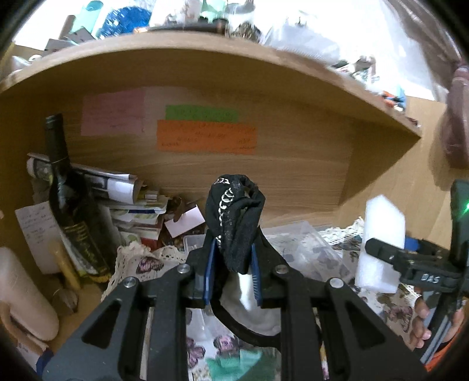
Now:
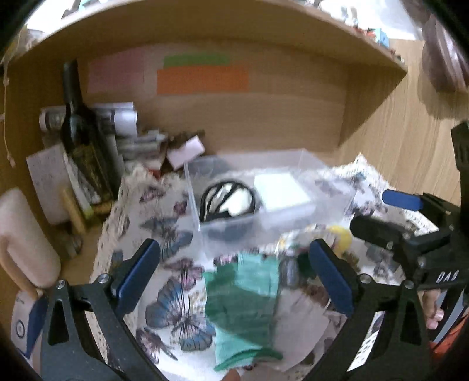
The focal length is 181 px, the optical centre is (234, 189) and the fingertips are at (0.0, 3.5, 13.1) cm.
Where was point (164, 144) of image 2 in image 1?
[161, 216]
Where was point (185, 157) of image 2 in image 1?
[185, 228]
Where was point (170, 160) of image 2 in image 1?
[168, 230]
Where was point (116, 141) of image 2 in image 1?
[110, 211]
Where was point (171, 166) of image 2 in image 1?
[169, 235]
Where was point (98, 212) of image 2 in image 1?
[95, 280]
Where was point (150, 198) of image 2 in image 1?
[147, 269]
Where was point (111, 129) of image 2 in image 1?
[104, 196]
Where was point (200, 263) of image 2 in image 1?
[201, 344]
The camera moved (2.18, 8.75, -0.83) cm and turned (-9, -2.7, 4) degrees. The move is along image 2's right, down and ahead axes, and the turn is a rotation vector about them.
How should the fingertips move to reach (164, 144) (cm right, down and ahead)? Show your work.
In image 1: (161, 216)
Lens distortion: too large to triangulate
Depth by eye ≈ 30.3 cm
Right of the camera ≈ -12.8 cm
Down from the camera ≈ -8.3 cm
From the fingertips = (right, down, depth) - fingertips = (-12.8, -8.3, 30.3) - (0.0, 3.5, 13.1) = (-12.8, -11.8, 17.2) cm
Between the fingers? no
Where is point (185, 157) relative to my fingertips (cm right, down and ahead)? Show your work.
In image 1: (185, 228)
Lens distortion: small
Without the rotation = (185, 228) rotated by (9, 2.7, -4) degrees = (197, 202)
Shift in y = 202 - 157 = 45 px
Pixels from centre = 202 - 189 = 13 px
Depth = (focal length * move down - pixels from centre * move ahead) / shift = (181 * 8.75 - 13 * (-0.83)) / 45 = (1583.75 - (-10.79)) / 45 = 1594.54 / 45 = 35.4 cm
Right of the camera ≈ -9.9 cm
Down from the camera ≈ -6.6 cm
From the fingertips = (right, down, depth) - fingertips = (-9.9, -6.6, 35.4) - (0.0, 3.5, 13.1) = (-9.9, -10.1, 22.3) cm
Between the fingers? no
